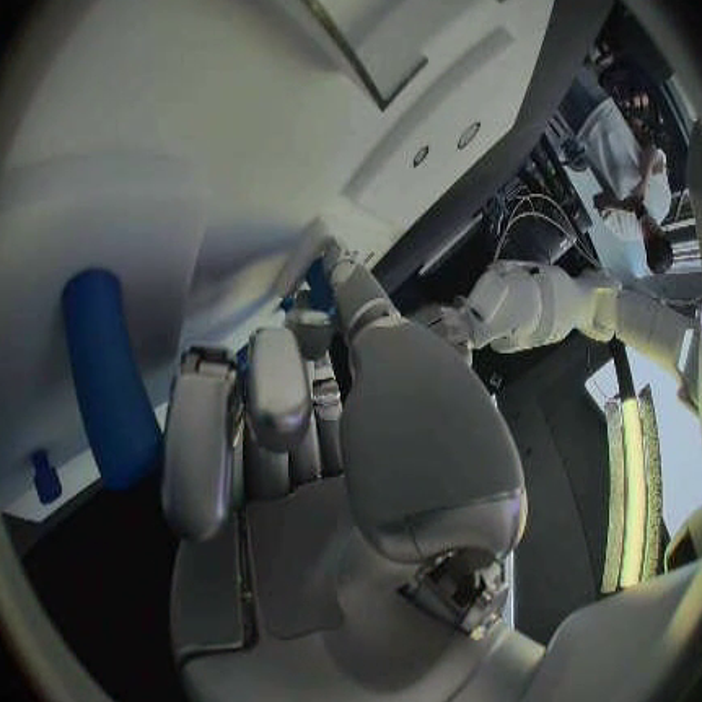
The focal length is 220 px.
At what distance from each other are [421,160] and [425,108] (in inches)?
1.54

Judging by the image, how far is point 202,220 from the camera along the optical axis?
5.7 centimetres

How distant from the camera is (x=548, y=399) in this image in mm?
1699

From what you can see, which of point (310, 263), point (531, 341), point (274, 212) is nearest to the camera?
point (274, 212)

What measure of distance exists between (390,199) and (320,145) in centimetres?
8.4

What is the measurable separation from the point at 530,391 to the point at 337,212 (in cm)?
283.6

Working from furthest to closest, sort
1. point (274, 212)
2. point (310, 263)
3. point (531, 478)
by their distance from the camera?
point (531, 478) → point (310, 263) → point (274, 212)

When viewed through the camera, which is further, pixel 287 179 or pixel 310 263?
pixel 310 263

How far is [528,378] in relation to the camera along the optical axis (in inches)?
85.44

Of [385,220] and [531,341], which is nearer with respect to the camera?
[385,220]

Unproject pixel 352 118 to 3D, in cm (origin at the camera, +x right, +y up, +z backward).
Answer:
(0.0, 6.8, -6.3)

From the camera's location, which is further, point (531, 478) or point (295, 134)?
point (531, 478)

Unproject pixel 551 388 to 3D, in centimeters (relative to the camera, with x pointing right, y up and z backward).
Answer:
(212.1, -33.2, -173.8)

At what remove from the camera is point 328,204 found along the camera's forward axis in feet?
0.329

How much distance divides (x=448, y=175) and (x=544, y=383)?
2.724 m

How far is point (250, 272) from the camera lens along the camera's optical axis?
0.334 ft

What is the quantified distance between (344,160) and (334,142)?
0.013 m

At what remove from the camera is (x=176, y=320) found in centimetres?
8.2

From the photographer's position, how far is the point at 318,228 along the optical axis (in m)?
0.112

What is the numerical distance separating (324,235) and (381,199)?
0.044m

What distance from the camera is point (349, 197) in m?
0.107

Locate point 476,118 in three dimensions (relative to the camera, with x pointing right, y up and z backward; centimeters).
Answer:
(8.2, 12.3, -9.8)

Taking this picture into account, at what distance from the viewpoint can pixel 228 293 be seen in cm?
10.2
